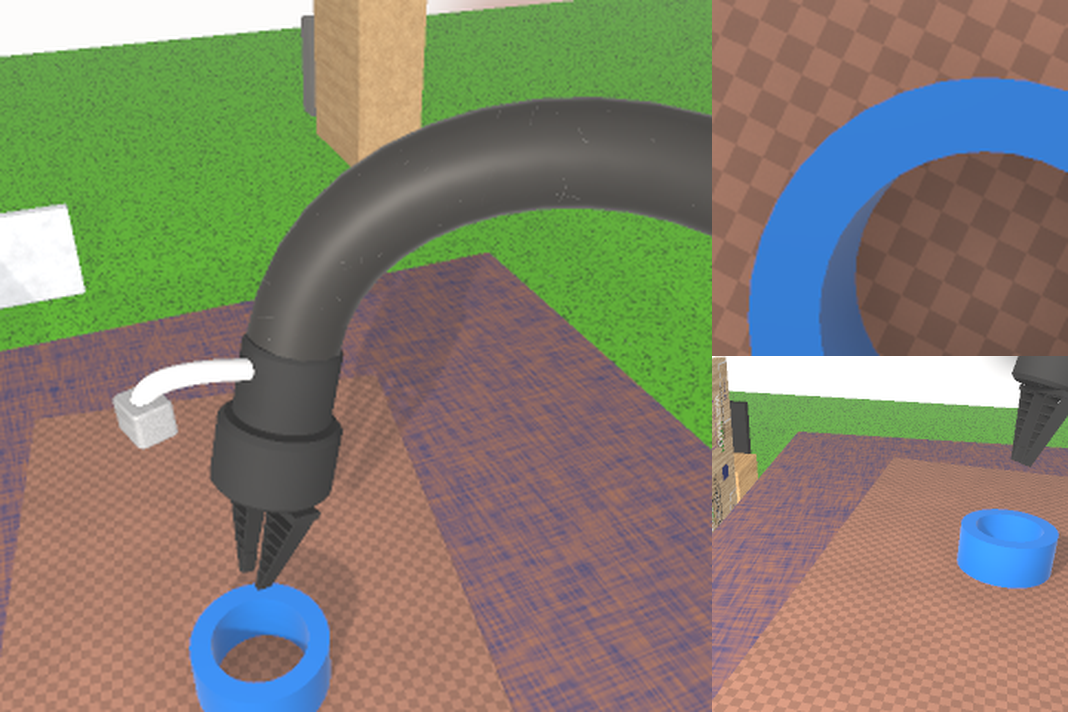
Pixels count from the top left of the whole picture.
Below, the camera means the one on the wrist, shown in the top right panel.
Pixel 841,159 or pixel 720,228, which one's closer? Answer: pixel 841,159
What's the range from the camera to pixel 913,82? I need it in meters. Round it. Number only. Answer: 0.28
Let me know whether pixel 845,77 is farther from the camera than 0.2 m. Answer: yes
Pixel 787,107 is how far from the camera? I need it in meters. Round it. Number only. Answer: 0.29
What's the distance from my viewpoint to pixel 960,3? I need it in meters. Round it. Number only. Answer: 0.28
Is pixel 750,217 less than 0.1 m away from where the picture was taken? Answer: no
